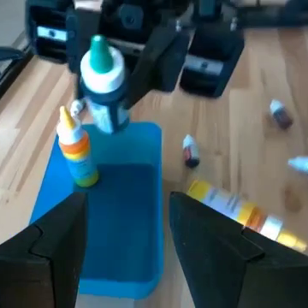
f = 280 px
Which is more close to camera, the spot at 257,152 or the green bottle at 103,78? the green bottle at 103,78
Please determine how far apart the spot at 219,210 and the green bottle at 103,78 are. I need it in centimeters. 19.3 centimeters
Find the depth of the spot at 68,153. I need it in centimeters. 29.8 centimeters
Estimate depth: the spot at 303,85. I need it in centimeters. 46.9 centimeters
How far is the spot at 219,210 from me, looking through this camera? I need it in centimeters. 30.3 centimeters
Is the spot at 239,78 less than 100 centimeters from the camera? yes
